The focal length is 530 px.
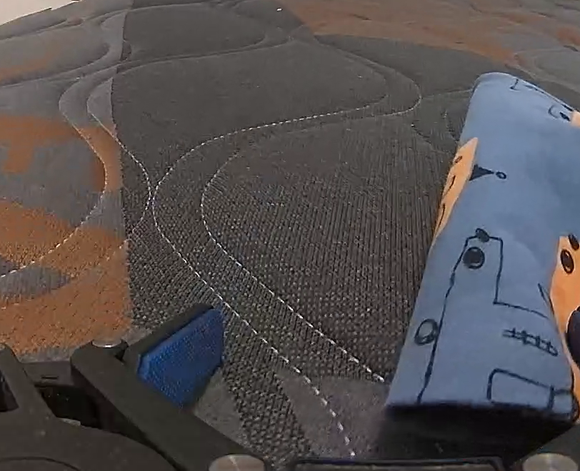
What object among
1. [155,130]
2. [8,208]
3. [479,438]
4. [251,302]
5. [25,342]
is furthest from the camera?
[155,130]

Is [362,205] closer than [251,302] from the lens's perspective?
No

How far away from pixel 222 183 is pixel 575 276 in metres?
0.17

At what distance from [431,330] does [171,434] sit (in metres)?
0.08

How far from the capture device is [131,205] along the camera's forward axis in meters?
0.24

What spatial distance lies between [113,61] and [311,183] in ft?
0.87

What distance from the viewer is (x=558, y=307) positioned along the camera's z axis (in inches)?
5.57

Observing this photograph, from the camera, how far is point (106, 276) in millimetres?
189

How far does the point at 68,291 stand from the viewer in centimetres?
17.8

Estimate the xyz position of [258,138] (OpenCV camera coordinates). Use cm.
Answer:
(-1.9, -5.6, 30.6)

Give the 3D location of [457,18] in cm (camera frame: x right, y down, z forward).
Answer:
(23.7, -31.7, 70.5)

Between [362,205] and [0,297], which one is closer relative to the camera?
[0,297]

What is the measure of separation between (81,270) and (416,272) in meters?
0.13

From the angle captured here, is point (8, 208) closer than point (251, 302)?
No

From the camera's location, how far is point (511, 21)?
0.73 m

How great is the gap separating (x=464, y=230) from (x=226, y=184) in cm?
13.4

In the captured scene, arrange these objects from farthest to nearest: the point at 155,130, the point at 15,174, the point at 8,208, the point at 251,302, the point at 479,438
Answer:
the point at 155,130 → the point at 15,174 → the point at 8,208 → the point at 251,302 → the point at 479,438

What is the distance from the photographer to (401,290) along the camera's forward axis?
19.3cm

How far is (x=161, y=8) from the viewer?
615 mm

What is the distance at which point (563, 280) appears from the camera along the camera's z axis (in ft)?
0.49

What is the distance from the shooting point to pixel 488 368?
0.12 m

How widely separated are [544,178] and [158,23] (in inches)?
19.28

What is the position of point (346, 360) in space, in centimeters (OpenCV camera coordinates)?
(1.7, 3.9, 16.4)
